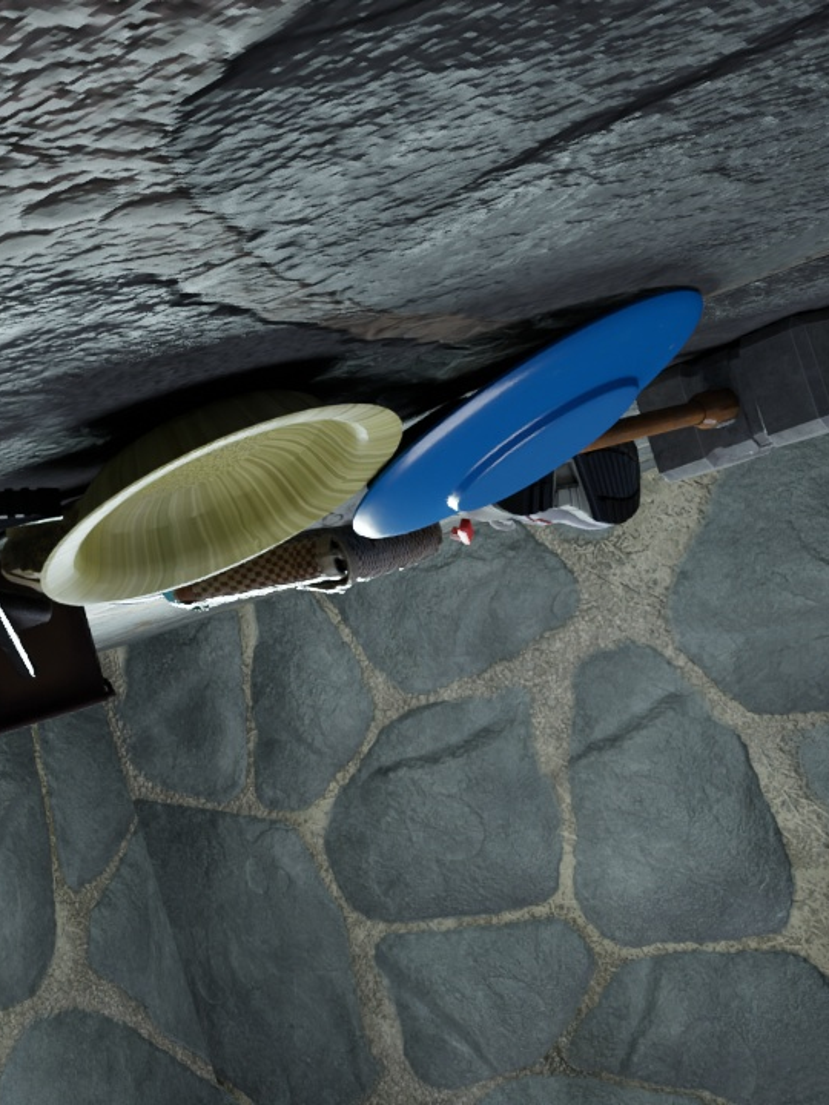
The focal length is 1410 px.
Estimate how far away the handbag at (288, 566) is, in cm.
94.4
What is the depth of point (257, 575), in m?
1.046
